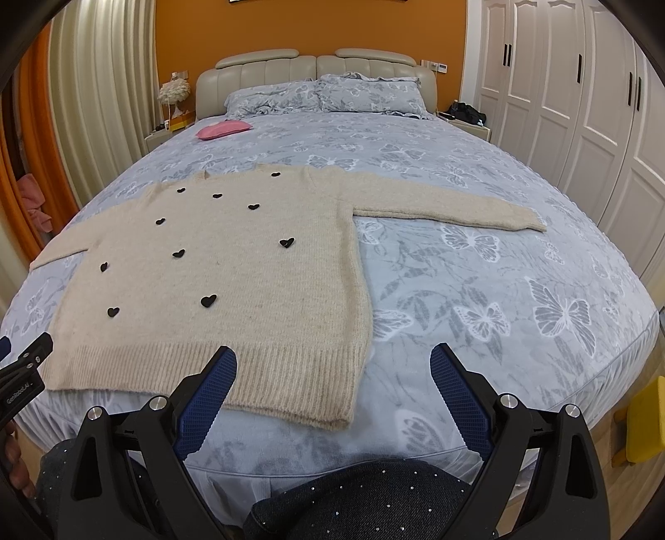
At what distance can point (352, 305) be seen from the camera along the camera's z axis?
0.26m

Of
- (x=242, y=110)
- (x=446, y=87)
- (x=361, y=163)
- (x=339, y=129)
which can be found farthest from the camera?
(x=446, y=87)

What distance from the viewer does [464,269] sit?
1.041 ft

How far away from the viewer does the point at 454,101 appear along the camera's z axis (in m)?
1.77

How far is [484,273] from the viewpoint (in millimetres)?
314

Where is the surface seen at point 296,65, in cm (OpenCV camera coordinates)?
(-26.9, -152.8, 136.0)

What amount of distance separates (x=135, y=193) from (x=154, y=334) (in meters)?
0.55

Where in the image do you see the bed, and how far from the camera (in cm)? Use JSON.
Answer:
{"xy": [499, 291], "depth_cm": 28.9}

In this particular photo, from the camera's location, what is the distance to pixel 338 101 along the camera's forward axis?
1.23 m

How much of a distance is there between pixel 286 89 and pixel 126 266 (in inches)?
59.50

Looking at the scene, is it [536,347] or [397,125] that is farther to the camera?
[397,125]

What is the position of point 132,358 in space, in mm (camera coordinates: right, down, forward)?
(-214, 84, 202)

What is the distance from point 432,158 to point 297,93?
108.4 centimetres

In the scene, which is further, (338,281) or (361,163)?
(361,163)

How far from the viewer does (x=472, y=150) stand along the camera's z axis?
0.83 m

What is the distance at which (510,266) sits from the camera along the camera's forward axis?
1.072 ft

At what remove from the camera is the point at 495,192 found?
1.723 feet

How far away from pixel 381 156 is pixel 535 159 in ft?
4.95
